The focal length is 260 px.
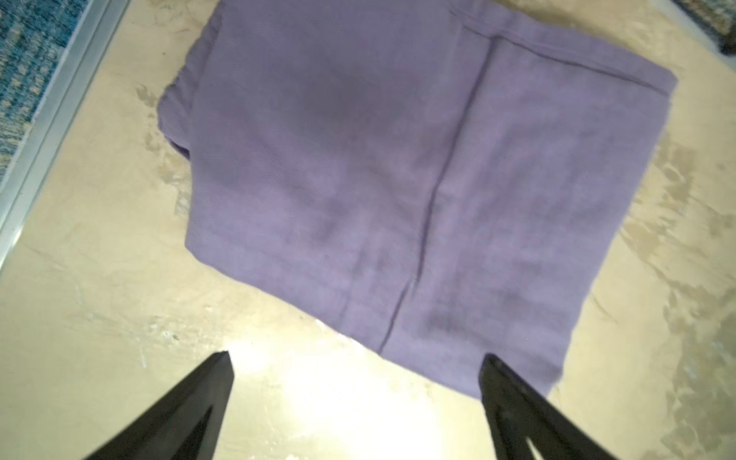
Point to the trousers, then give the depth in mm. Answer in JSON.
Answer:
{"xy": [398, 179], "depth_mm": 188}

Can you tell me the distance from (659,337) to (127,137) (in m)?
0.472

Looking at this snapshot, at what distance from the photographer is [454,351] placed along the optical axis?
0.187m

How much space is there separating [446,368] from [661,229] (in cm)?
22.6

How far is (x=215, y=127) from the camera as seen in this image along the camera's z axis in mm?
173

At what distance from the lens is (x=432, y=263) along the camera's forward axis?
0.182 m

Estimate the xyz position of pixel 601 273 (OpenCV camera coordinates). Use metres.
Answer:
(0.212, 0.040, 0.224)

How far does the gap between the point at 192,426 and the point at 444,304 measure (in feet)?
0.502

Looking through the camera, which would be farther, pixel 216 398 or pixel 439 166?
pixel 439 166

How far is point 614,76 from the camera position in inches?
7.29

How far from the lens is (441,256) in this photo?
182 millimetres

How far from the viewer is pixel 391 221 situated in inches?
7.19

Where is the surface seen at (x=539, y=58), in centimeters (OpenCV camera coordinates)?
(13.5, -11.5, 19.0)

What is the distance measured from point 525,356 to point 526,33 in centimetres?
22.3

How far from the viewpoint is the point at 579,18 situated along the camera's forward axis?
209 mm

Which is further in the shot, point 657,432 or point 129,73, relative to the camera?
point 657,432

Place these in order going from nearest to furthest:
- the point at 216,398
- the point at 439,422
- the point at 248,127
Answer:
the point at 216,398, the point at 248,127, the point at 439,422

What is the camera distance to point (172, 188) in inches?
7.60
